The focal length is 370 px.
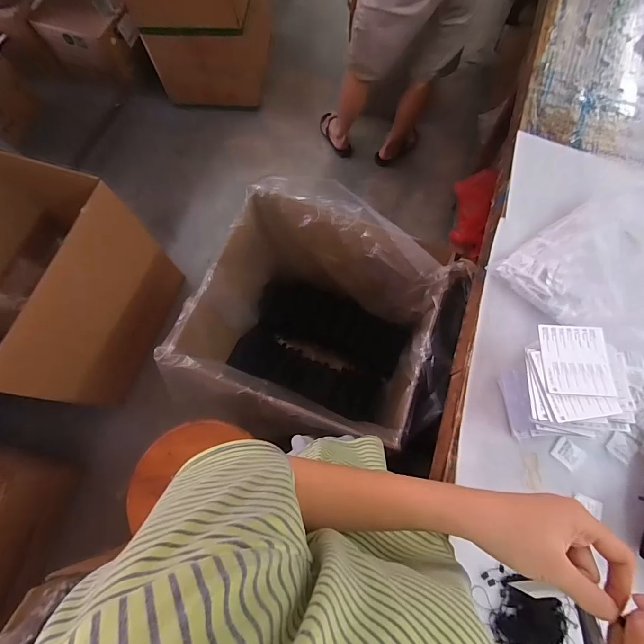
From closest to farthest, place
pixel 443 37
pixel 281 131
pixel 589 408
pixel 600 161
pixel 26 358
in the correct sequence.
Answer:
pixel 589 408, pixel 600 161, pixel 26 358, pixel 443 37, pixel 281 131

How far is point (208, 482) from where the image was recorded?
0.230 metres

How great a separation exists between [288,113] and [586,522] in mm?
1942

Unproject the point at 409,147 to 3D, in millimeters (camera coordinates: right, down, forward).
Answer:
(393, -783, 1634)

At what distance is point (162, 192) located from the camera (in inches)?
69.92

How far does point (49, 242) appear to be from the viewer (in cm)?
128.4

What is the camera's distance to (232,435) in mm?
778

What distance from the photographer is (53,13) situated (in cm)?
168.8

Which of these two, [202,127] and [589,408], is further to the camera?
[202,127]

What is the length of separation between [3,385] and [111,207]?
54.9 centimetres

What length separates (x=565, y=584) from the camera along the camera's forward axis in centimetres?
25.5

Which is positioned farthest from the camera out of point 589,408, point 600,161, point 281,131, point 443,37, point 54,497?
point 281,131

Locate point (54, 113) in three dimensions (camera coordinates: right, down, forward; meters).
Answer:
(-1.333, -1.038, 1.822)

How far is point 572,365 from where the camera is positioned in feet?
1.691

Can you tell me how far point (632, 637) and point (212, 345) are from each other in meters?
0.977

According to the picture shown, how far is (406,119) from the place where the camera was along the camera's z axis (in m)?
1.499

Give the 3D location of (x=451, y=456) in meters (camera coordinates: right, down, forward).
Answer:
(0.213, 0.222, 0.603)

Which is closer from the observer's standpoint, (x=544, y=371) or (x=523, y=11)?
(x=544, y=371)

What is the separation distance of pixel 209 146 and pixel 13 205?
0.886 meters

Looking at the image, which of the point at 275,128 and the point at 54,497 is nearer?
the point at 54,497

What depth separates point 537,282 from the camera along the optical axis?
64.3 cm

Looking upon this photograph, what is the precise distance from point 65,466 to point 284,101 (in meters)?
1.926

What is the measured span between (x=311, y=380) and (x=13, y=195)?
1157 millimetres
